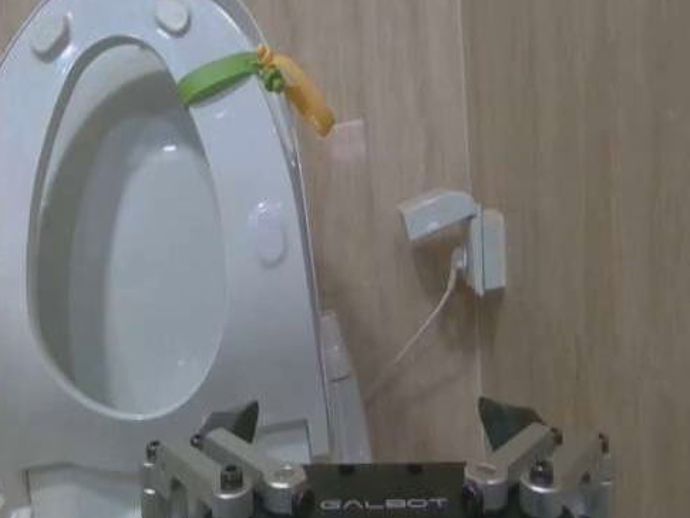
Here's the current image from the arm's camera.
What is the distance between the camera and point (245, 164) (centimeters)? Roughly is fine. Looks like 47 centimeters.
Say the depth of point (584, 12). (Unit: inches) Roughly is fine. Maybe 21 inches.
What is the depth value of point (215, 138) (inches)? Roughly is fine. Looks like 19 inches.
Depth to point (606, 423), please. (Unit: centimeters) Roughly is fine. 55 centimeters from the camera.
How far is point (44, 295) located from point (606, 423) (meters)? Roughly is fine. Looks like 0.65 meters.
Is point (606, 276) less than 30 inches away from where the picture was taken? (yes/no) yes
